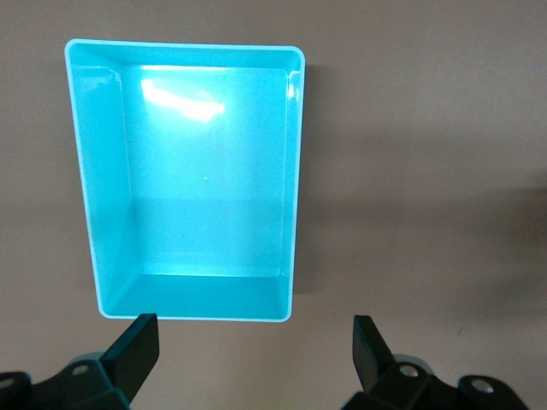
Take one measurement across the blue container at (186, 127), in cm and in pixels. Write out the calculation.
Actual size ≈ 32.3 cm
Edges: (176, 317), (185, 44)
Size in pixels = √((185 - 176)² + (317 - 44)²) = 273 px
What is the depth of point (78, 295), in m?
0.520
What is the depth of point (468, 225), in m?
0.497
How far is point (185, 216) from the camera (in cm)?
48.4
